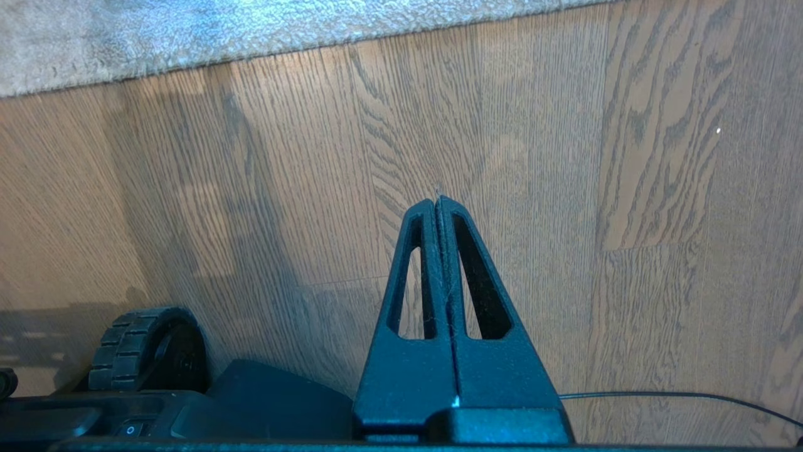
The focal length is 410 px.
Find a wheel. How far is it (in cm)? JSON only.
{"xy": [152, 350], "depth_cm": 44.4}
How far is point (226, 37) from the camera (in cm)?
38.9
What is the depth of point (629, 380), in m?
0.560
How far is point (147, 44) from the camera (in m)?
0.391
